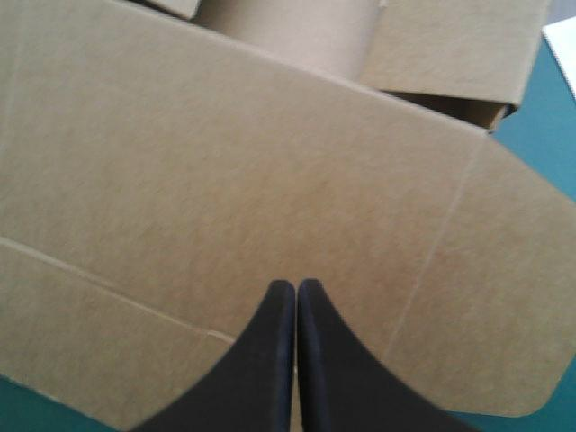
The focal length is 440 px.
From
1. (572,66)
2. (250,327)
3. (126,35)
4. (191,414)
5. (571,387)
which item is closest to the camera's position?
(191,414)

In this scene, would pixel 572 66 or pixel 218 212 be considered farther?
pixel 572 66

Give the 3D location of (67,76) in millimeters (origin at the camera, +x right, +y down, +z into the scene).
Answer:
(-87, -47, 179)

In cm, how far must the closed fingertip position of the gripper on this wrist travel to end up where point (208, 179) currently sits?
7.4

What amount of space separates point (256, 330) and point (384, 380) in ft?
0.093

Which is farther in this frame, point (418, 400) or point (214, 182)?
point (214, 182)

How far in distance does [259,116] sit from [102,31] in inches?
2.72

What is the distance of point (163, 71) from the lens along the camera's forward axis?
0.171 m

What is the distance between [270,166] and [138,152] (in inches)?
2.15

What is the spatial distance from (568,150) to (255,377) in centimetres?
33.6

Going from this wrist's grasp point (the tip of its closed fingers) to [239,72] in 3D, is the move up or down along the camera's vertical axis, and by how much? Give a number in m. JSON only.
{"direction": "up", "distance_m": 0.078}

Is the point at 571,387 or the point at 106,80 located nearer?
the point at 106,80

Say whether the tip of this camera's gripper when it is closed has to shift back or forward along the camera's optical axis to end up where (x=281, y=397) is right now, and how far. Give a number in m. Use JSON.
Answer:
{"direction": "back", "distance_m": 0.052}

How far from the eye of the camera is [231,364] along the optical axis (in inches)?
3.11

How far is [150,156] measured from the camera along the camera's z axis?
0.589 feet

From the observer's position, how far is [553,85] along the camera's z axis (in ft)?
1.099

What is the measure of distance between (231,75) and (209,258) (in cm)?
7.4

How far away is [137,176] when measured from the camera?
18.2 centimetres

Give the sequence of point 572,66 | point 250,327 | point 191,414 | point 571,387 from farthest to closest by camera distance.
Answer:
1. point 572,66
2. point 571,387
3. point 250,327
4. point 191,414

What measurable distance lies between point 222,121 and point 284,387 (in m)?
0.117

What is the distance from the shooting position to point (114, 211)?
0.615ft

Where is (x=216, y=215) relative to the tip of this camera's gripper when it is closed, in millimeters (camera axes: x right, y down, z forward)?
(-30, -24, 56)

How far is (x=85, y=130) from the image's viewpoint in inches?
7.18

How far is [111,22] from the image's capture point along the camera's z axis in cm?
17.1

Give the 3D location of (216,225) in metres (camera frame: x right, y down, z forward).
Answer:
(-0.029, 0.012, 0.180)

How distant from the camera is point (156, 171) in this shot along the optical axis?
180 mm

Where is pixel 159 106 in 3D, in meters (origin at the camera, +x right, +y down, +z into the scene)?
(-0.050, -0.035, 0.175)
